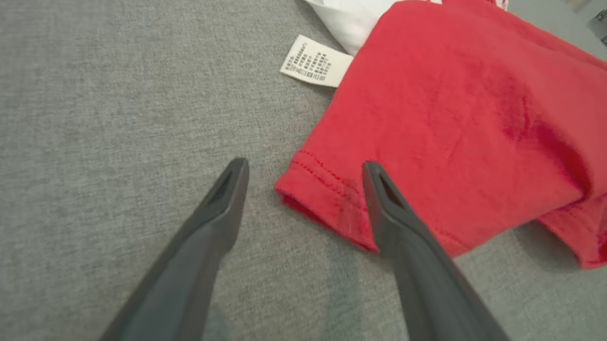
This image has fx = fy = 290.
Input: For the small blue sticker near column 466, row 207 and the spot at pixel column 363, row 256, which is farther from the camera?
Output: small blue sticker not visible
